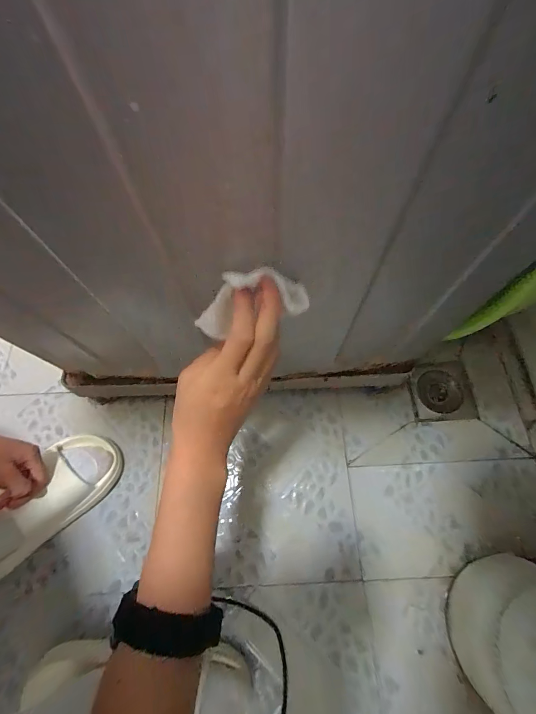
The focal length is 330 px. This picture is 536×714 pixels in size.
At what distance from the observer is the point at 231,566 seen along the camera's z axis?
47.3 cm

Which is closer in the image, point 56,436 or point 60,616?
point 60,616

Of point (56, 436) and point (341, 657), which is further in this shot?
point (56, 436)

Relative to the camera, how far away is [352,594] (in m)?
0.458

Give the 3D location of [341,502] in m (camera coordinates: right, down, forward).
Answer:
(0.114, 0.226, 0.505)

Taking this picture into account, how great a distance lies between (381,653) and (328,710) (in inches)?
3.65

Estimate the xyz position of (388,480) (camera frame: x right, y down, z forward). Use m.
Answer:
(0.192, 0.197, 0.518)

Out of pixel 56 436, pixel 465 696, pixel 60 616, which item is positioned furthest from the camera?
pixel 56 436

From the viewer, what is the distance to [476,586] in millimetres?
415

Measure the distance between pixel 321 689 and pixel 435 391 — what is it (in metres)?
0.463

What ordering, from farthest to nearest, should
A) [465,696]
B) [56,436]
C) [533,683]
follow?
[56,436] → [465,696] → [533,683]

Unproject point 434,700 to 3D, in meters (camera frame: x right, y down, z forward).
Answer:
(0.204, 0.420, 0.398)

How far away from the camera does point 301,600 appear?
0.458m

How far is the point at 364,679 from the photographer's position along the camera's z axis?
420 millimetres

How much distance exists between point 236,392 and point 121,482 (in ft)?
1.241

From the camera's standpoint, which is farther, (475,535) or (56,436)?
(56,436)

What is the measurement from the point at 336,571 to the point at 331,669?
0.108 meters

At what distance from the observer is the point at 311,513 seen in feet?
1.651

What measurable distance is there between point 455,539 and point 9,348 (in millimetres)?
841

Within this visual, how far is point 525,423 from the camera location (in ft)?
1.817

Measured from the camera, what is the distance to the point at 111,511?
504mm

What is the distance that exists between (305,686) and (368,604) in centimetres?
12.6

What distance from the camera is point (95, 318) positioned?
31.4 centimetres
